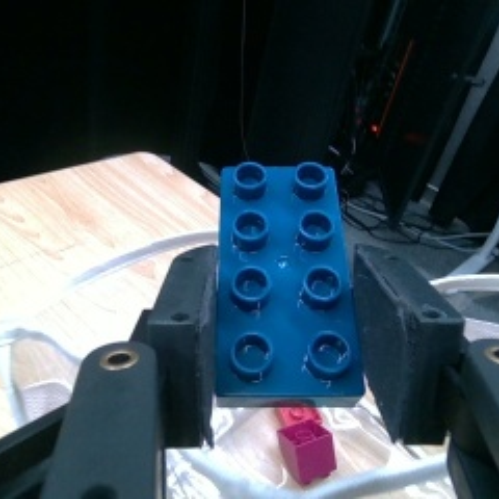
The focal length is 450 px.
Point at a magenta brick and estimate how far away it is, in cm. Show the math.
Pixel: (306, 445)
Opposite edges: (285, 459), (333, 443)
Size in pixels = √((333 - 285)² + (459 - 443)²) = 51 px
Physical size ≈ 3.7 cm
Depth = focal length · physical size / size in pixels = 450 · 3.7 / 51 = 32.6 cm
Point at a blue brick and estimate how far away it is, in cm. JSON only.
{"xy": [285, 283], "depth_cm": 11.2}
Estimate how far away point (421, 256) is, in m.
1.801
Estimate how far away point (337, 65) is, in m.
1.464
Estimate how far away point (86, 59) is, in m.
1.362
